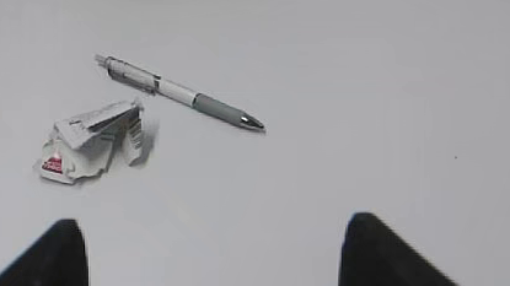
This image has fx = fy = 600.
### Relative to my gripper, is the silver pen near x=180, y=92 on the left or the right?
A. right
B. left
B

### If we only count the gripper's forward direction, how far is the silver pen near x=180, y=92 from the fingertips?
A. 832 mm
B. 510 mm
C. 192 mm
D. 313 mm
D

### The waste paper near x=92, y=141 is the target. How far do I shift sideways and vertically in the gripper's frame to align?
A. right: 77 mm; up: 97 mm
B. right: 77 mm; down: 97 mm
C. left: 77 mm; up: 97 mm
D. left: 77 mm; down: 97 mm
D

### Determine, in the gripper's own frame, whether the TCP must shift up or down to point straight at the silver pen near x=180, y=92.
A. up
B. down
B

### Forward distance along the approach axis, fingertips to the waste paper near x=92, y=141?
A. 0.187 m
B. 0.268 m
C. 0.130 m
B

